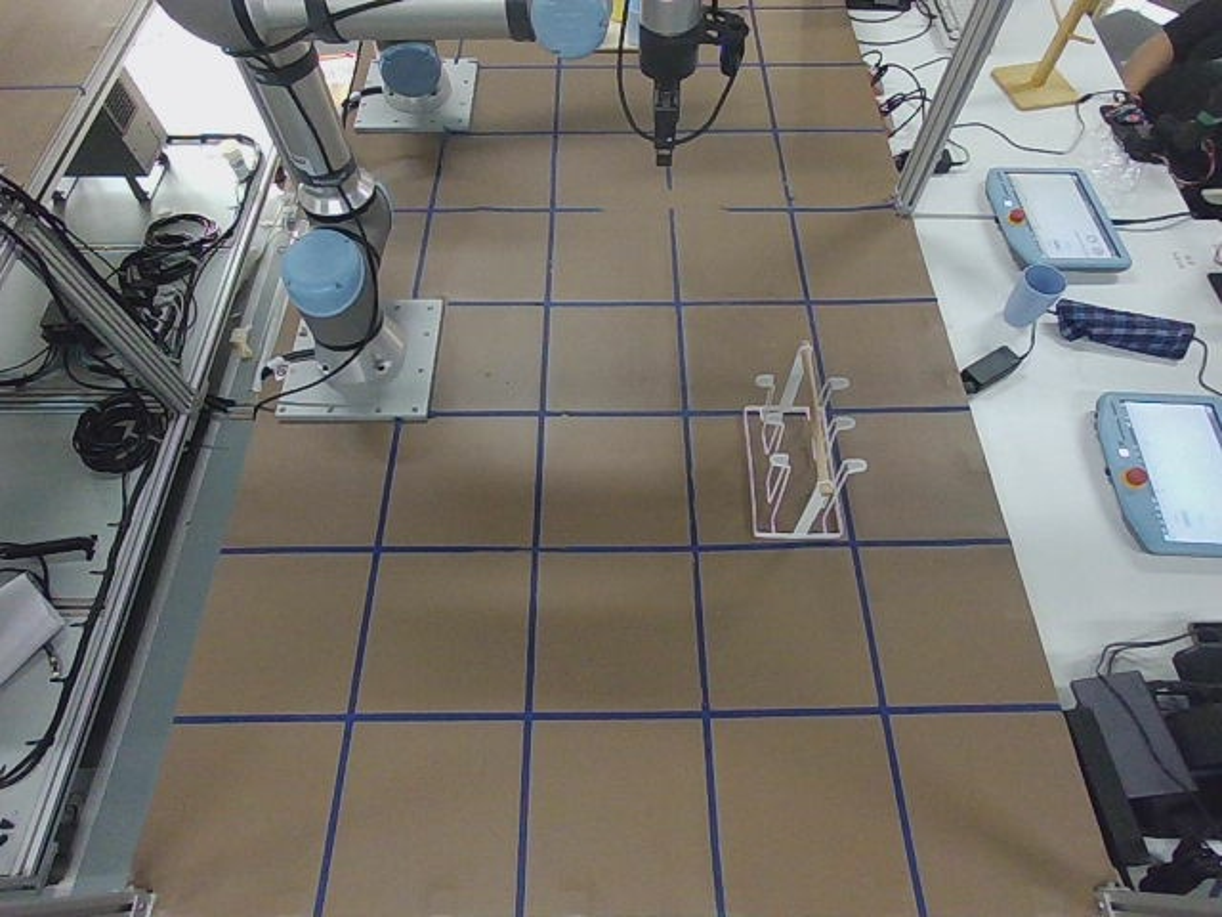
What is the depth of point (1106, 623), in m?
1.075
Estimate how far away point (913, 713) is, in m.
0.941
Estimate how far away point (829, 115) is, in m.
1.560
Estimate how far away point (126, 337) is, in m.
1.720
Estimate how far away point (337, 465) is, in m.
1.135
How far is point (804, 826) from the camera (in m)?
0.876
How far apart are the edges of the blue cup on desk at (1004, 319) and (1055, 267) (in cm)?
12.1
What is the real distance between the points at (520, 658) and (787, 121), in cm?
127.6
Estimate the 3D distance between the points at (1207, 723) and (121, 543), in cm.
217.4
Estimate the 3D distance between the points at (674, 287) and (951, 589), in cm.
69.3
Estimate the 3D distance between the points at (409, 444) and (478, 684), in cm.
40.9
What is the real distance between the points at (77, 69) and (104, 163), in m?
0.742
